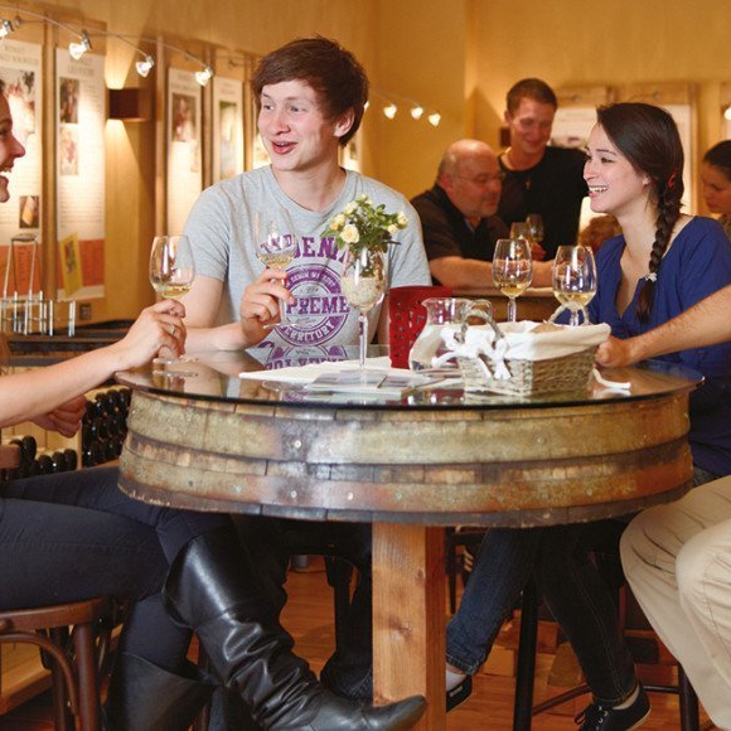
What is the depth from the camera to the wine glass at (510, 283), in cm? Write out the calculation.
Edge pixels: (512, 237), (512, 321)
Real size across the view ≈ 15.3 cm
Size in the image = 321 − 237 = 84 px
Focal length ≈ 1880 px
Depth = focal length × real size ÷ size in the image = 1880 × 15.3 ÷ 84 = 342.4 cm
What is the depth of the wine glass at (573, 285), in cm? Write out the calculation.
Edge pixels: (575, 245), (572, 326)
Real size across the view ≈ 14.7 cm
Size in the image = √((575 − 572)² + (326 − 245)²) = 81 px
Depth = focal length × real size ÷ size in the image = 1880 × 14.7 ÷ 81 = 341.2 cm
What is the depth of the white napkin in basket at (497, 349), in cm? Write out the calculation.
Edge pixels: (409, 350), (604, 342)
Real size across the view ≈ 28.4 cm
Size in the image = √((604 − 409)² + (350 − 342)²) = 195 px
Depth = focal length × real size ÷ size in the image = 1880 × 28.4 ÷ 195 = 273.8 cm
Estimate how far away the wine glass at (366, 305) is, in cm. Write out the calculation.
Edge pixels: (361, 247), (368, 367)
Real size across the view ≈ 20.6 cm
Size in the image = √((368 − 361)² + (367 − 247)²) = 120 px
Depth = focal length × real size ÷ size in the image = 1880 × 20.6 ÷ 120 = 322.7 cm
